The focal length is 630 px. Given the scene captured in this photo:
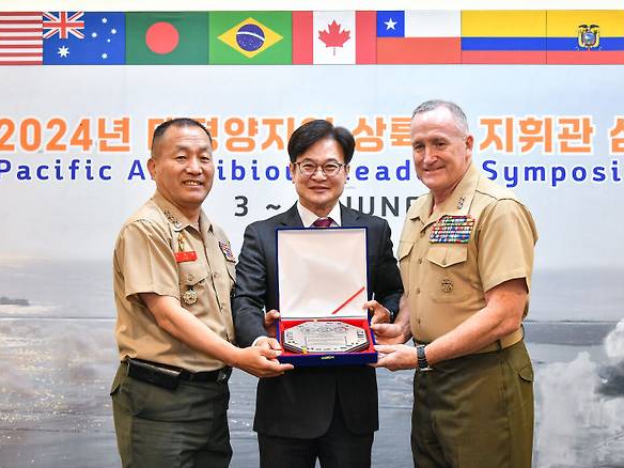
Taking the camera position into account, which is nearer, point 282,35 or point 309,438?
point 309,438

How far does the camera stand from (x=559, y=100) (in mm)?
3652

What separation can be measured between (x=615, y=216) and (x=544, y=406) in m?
1.18

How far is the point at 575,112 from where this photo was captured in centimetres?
365

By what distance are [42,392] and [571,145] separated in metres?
3.40

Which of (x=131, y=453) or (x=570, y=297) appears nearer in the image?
(x=131, y=453)

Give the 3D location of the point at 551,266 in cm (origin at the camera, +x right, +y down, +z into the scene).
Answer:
(139, 19, 367)

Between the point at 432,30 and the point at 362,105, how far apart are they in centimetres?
59

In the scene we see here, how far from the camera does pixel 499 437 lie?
2247 mm

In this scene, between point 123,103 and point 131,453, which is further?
point 123,103

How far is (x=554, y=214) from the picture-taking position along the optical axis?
12.0ft

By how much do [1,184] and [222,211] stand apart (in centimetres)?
131

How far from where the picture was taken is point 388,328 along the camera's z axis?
7.51ft

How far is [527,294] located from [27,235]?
2865 mm

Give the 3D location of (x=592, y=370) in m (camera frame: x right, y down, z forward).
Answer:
(1.62, 0.79, 3.66)

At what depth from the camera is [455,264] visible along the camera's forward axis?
2253mm

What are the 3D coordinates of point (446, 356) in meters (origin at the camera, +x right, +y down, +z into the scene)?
(0.46, 0.42, 2.17)

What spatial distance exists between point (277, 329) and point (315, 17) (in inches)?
82.8

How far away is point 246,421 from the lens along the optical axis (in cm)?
372

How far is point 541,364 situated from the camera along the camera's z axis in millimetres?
3672

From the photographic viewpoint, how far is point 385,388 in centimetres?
370
